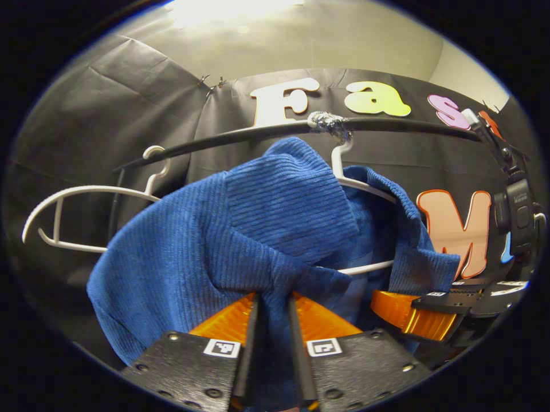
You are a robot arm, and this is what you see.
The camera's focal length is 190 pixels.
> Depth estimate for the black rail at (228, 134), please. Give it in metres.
I'd estimate 0.189 metres.
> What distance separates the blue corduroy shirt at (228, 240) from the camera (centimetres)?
Maybe 10.0 centimetres.
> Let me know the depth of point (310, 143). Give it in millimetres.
Maybe 453 millimetres.
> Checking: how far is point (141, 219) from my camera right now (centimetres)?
That's 9.3 centimetres.
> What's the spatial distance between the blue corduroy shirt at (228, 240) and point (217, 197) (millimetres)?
About 30 millimetres, straight-line.
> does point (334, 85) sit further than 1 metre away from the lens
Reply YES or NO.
NO.
